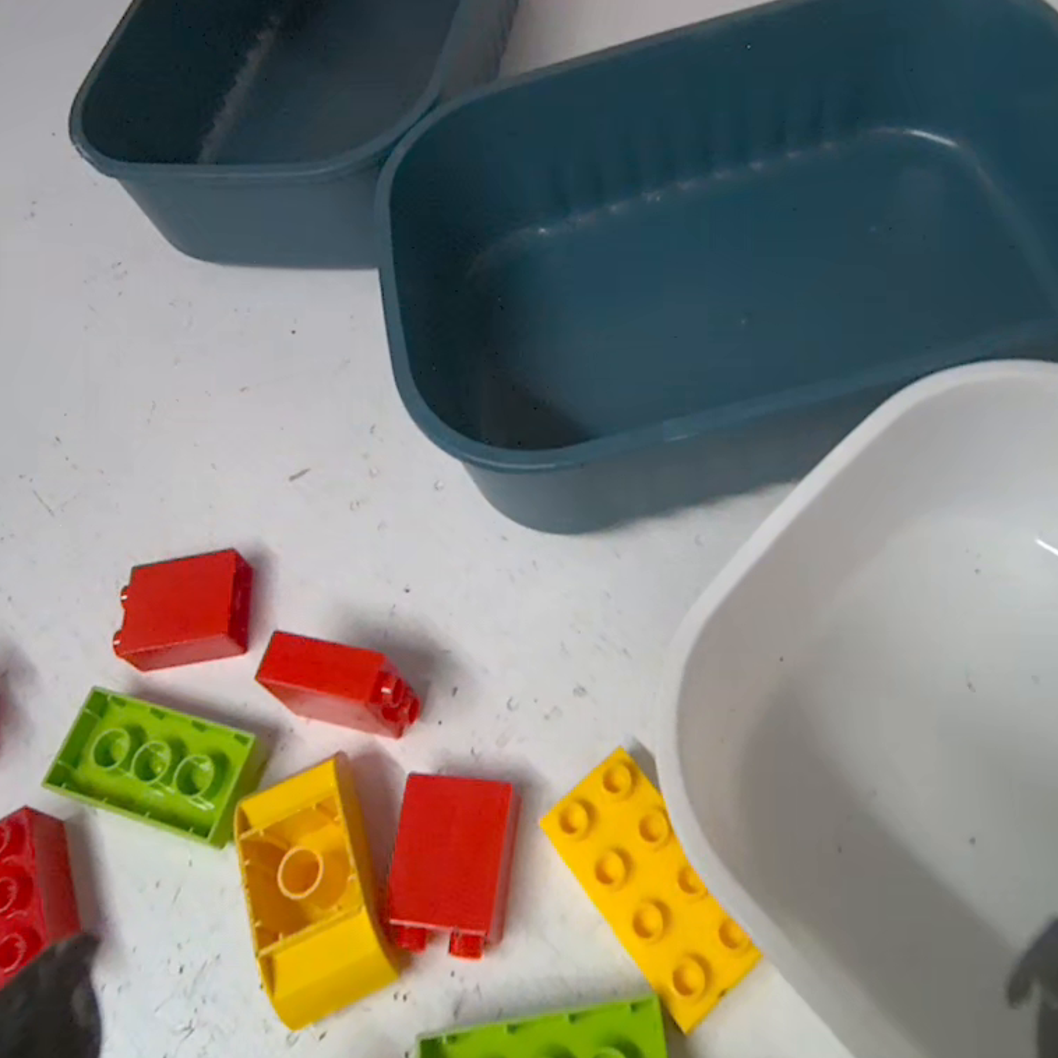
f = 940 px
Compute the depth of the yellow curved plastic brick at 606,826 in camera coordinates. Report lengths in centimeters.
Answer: 26.6 cm
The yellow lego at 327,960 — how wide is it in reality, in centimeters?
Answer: 3.3 cm
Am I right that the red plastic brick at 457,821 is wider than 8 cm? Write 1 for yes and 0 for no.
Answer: 0
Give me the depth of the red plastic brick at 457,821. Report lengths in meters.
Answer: 0.268 m
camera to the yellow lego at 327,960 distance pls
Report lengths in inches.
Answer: 9.9 in
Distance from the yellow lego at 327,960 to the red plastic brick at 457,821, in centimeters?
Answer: 4.7 cm
